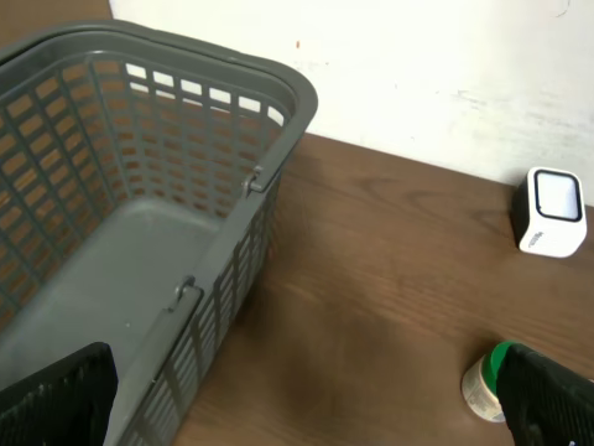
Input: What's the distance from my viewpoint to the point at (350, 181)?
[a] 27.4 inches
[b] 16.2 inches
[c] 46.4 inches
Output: [a] 27.4 inches
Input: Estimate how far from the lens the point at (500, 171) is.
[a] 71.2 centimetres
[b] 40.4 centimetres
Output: [a] 71.2 centimetres
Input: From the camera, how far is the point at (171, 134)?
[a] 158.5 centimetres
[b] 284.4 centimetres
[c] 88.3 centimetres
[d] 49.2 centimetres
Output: [d] 49.2 centimetres
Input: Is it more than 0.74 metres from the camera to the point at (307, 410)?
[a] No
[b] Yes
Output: [a] No
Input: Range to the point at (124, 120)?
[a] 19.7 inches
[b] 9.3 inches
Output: [a] 19.7 inches
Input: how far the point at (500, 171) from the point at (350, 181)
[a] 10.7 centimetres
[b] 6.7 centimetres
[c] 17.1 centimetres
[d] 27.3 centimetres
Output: [d] 27.3 centimetres
